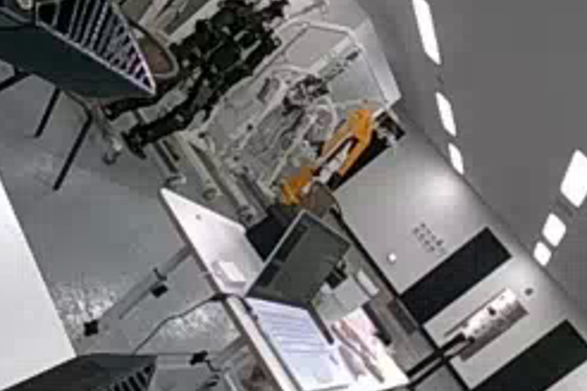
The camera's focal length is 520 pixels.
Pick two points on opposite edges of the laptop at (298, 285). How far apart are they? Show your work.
True size ≈ 35.8 cm
Edge pixels: (297, 218), (300, 389)
Apparent size = √((300 − 297)² + (389 − 218)²) = 171 px
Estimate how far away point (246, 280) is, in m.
1.238
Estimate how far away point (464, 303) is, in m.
8.586
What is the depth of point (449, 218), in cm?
873.7
